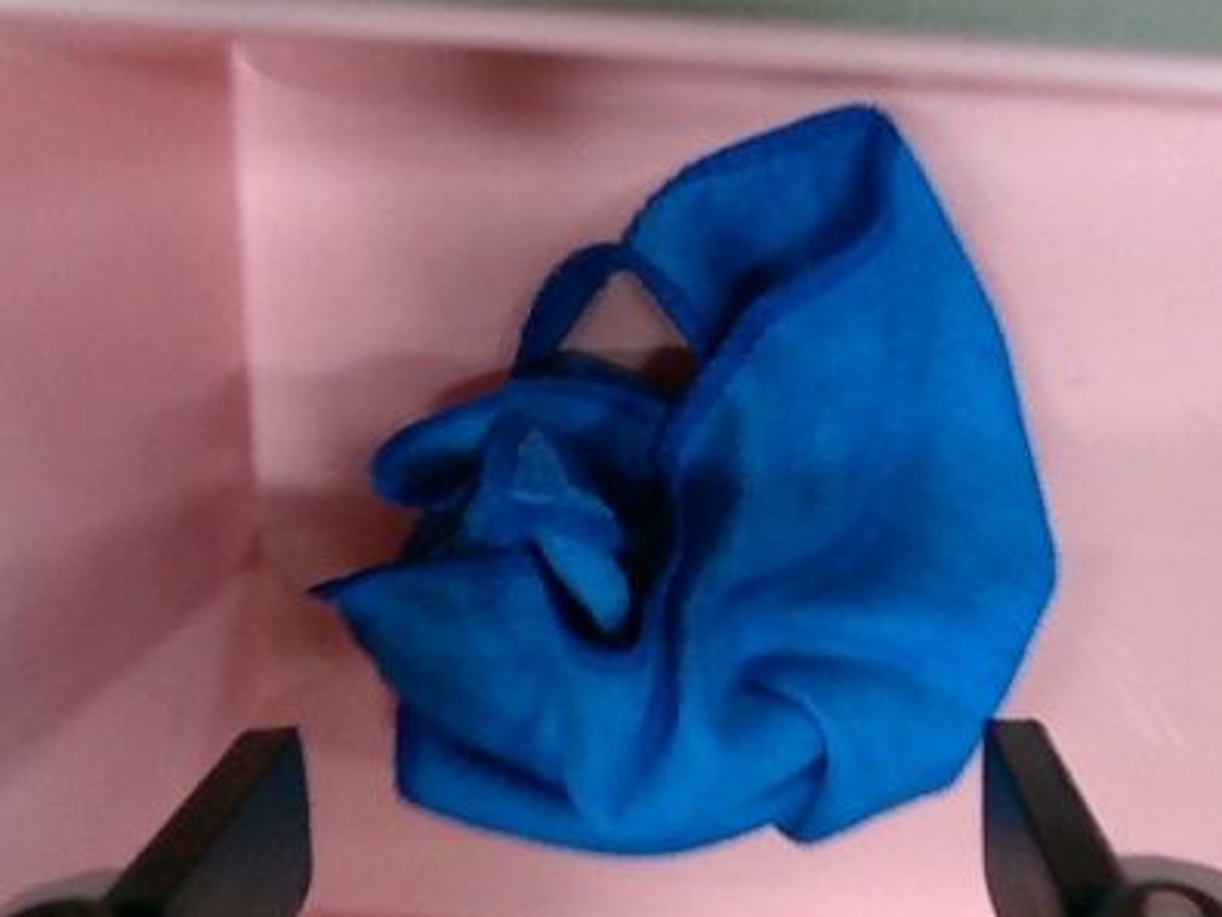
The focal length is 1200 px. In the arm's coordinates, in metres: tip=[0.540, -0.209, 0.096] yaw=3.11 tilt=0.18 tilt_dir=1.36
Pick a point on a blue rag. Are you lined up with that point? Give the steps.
Blue rag: pixel (732, 603)
Spot straight below the gripper: (673, 529)
Error right in the image ≈ 0.011 m
Error up in the image ≈ -0.014 m
Image right, in the arm's axes = (cos(yaw), sin(yaw)) = (cos(3.11), sin(3.11)) = (-1.000, 0.032)
Image up, in the arm's axes = (-sin(yaw), cos(yaw)) = (-0.032, -1.000)
Move = error right * image right + error up * image up = 0.011 * (-1.000, 0.032) + (-0.014) * (-0.032, -1.000) = (-0.011, 0.014) m
Target = tip + move = (0.540, -0.209) + (-0.011, 0.014) = (0.529, -0.195) m
Distance to move = sqrt((-0.011)^2 + 0.014^2) = 0.018 m
Lined up (within 0.02 m)? 0.018 < 0.02, so yes
